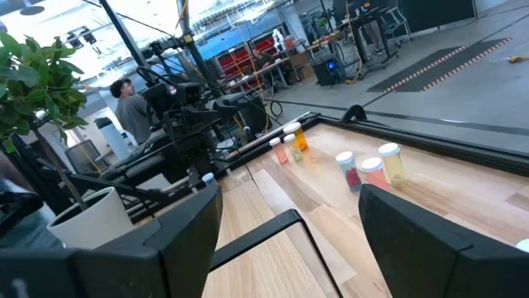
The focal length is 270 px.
Which sideways direction is toward the small medicine bottle at [390, 149] for the gripper, left or right?
Right
For the gripper to line itself up with the pink bottle at [372, 165], does it need to move left or right?
Right
